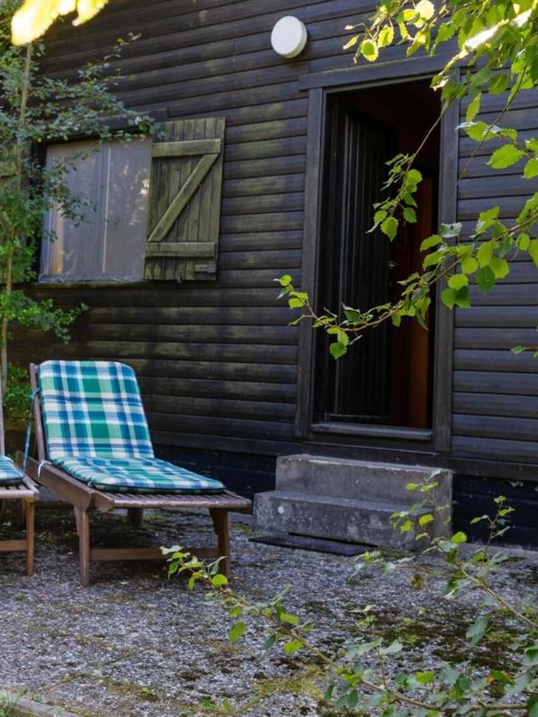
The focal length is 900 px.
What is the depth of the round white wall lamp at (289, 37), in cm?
589.1
